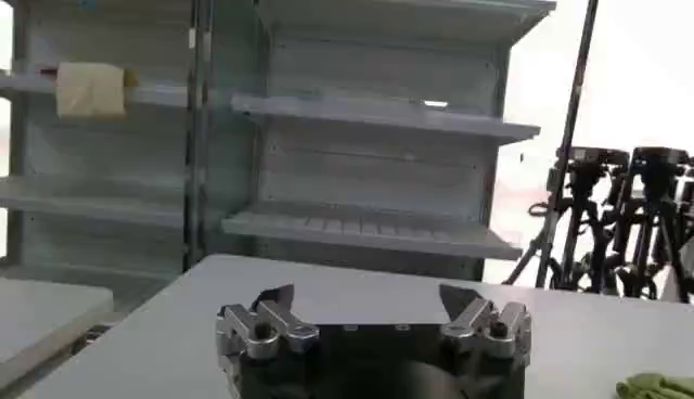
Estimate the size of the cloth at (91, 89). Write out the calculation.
Physical size ~ 18.9 cm
Edges: (56, 89), (124, 89)
Apparent size = 124 - 56 = 68 px
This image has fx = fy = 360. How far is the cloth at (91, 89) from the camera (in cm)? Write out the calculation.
Depth = focal length * physical size / apparent size = 360 * 18.9 / 68 = 100.1 cm
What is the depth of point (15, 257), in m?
1.448
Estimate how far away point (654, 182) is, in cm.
121.6
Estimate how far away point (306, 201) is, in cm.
142.5
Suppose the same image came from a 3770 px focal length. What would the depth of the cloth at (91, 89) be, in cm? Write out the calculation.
Depth = focal length * physical size / apparent size = 3770 * 18.9 / 68 = 1047.8 cm
